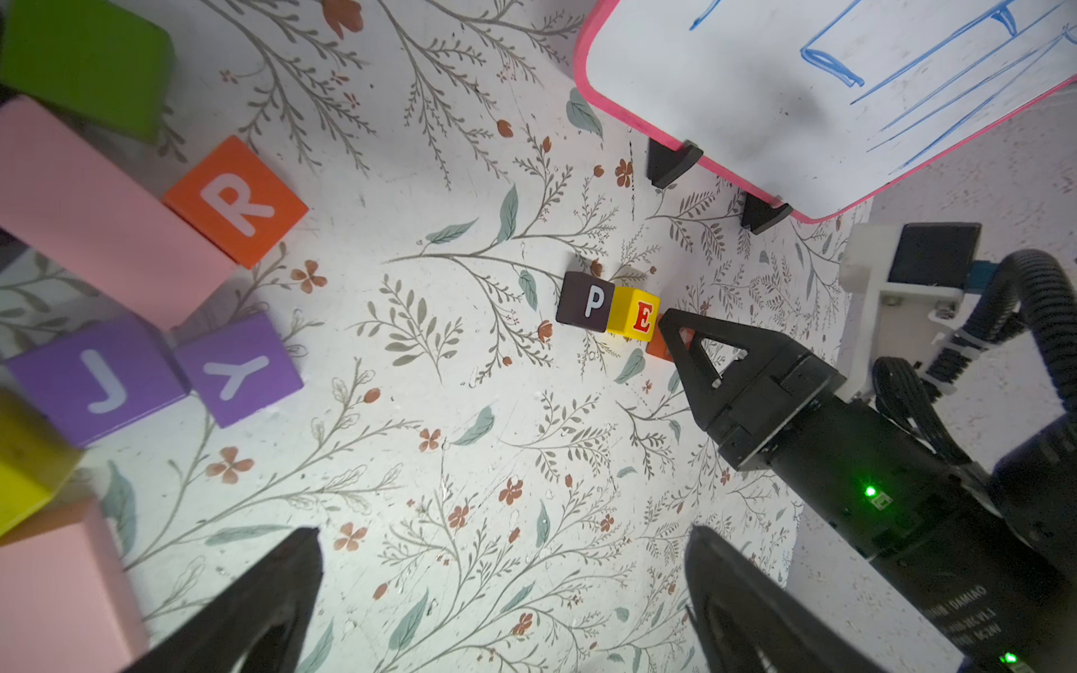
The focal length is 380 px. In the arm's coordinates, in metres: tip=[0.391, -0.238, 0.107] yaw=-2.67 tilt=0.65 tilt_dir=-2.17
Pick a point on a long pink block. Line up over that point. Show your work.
Long pink block: pixel (76, 208)
Spot straight below the gripper: (391, 411)
Gap right in the image ≈ -0.089 m
Gap up in the image ≈ 0.081 m
Image right, in the arm's axes = (cos(yaw), sin(yaw)) = (cos(-2.67), sin(-2.67)) = (-0.891, -0.454)
Image up, in the arm's axes = (-sin(yaw), cos(yaw)) = (0.454, -0.891)
Move = gap right · image right + gap up · image up = -0.089 · (-0.891, -0.454) + 0.081 · (0.454, -0.891) = (0.116, -0.032) m
Goal = tip + move = (0.391, -0.238) + (0.116, -0.032) = (0.507, -0.270) m
Length of the move = √(0.116² + (-0.032)²) = 0.120 m
Lined up before moving (within 0.02 m)? 0.120 ≥ 0.02, so no
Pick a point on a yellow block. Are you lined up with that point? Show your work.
Yellow block: pixel (634, 314)
Spot straight below the gripper: (391, 411)
Gap right in the image ≈ 0.149 m
Gap up in the image ≈ 0.036 m
Image right, in the arm's axes = (cos(yaw), sin(yaw)) = (cos(-2.67), sin(-2.67)) = (-0.891, -0.454)
Image up, in the arm's axes = (-sin(yaw), cos(yaw)) = (0.454, -0.891)
Move = gap right · image right + gap up · image up = 0.149 · (-0.891, -0.454) + 0.036 · (0.454, -0.891) = (-0.116, -0.100) m
Goal = tip + move = (0.391, -0.238) + (-0.116, -0.100) = (0.275, -0.338) m
Length of the move = √((-0.116)² + (-0.100)²) = 0.153 m
Lined up (within 0.02 m)? 0.153 ≥ 0.02, so no
